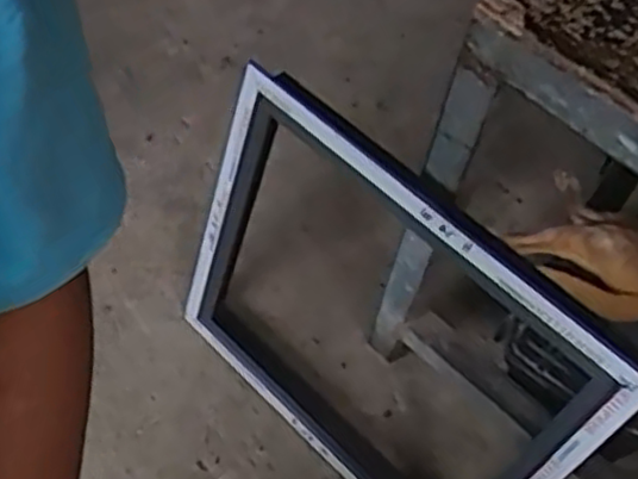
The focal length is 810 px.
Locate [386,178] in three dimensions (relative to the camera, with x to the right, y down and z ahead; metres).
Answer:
(0.076, -0.070, 0.930)

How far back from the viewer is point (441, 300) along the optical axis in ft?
5.029

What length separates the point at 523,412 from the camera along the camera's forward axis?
120.1 cm

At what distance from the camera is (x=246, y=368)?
1335mm

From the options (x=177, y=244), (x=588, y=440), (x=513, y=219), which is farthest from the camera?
(x=513, y=219)

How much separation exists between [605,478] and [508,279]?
0.469m

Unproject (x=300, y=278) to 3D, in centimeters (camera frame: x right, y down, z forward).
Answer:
(-3.4, 6.9, 144.3)

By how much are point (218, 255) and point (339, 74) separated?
663mm

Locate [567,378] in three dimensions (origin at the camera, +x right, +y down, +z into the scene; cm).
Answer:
(34.2, 19.2, 114.9)

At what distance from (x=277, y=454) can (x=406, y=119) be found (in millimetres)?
723

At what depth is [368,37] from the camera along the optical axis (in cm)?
183.6

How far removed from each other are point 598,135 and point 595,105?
0.033 meters

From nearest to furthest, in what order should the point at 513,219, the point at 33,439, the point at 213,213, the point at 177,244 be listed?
the point at 33,439 → the point at 213,213 → the point at 177,244 → the point at 513,219

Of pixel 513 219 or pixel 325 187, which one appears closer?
pixel 325 187

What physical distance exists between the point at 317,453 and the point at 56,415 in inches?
38.27

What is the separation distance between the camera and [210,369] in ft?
4.371

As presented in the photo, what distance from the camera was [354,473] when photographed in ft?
4.170

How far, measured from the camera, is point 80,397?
365mm

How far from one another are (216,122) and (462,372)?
731 millimetres

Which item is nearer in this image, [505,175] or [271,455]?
[271,455]

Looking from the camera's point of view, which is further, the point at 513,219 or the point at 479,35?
the point at 513,219

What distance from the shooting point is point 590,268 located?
1210 mm

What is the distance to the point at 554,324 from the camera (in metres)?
0.880
